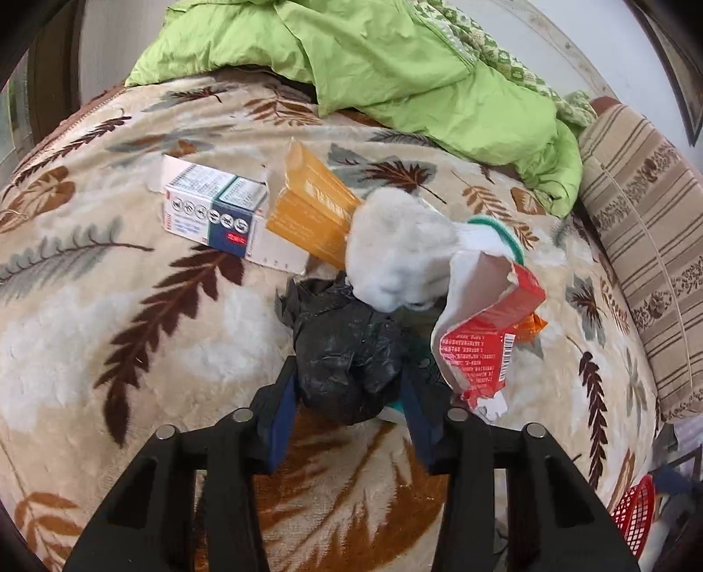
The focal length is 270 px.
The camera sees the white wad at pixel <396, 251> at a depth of 11 centimeters.
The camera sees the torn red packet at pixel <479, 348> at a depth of 12 centimeters.
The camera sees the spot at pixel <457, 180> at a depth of 36 centimeters.
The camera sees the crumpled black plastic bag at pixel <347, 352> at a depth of 10 centimeters.
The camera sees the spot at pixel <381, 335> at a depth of 11 centimeters.
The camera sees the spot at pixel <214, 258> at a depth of 16 centimeters.
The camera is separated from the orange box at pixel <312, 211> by 13 centimeters.
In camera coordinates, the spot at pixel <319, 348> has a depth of 10 centimeters.
